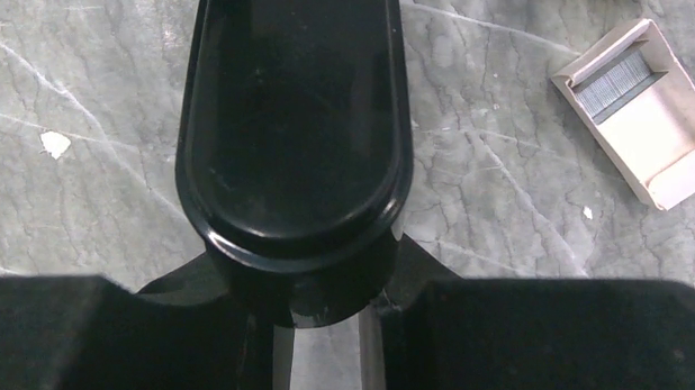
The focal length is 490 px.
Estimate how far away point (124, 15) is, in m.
0.161
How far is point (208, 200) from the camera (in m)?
0.062
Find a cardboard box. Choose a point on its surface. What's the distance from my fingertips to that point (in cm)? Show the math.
Where the fingertips would meet: pixel (328, 198), depth ≈ 14.9 cm
Cardboard box: pixel (670, 147), depth ≈ 15.9 cm
Ahead = object depth - fingertip depth = 15.9 - 14.9 = 1.0 cm
Right of the fingertips ≈ 11.2 cm
Down from the fingertips ≈ -1.5 cm
Distance = sqrt(ahead^2 + right^2 + down^2) = sqrt(1.0^2 + 11.2^2 + (-1.5)^2) = 11.3 cm
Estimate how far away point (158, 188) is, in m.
0.164
